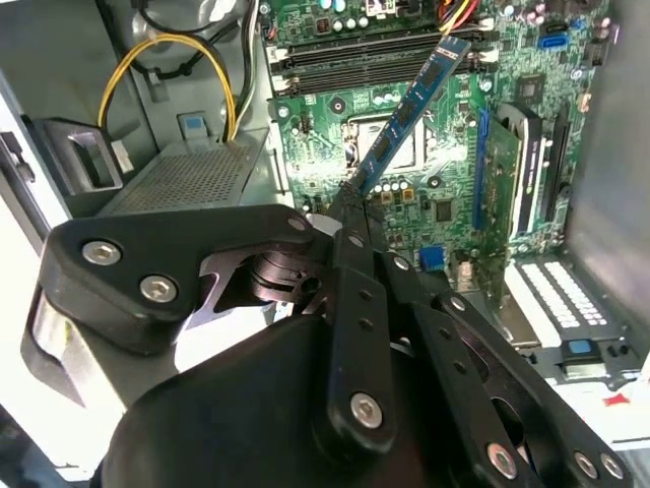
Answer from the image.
What's the camera's distance to the spot at pixel (184, 140) in cm? Answer in a sentence.
I'd say 33.8 cm.
What's the camera's distance to the spot at pixel (390, 432) in cm? Answer in a sentence.
I'd say 6.2 cm.
What's the camera's distance to the spot at pixel (76, 375) in cm? Answer in a sentence.
I'd say 7.4 cm.
What's the camera's distance to the spot at pixel (478, 150) in cm? Answer in a sentence.
I'd say 32.5 cm.
What's the camera's distance to the spot at pixel (152, 69) in cm? Answer in a sentence.
I'd say 30.7 cm.
What's the camera's distance to the spot at pixel (586, 339) in cm? Answer in a sentence.
I'd say 27.8 cm.
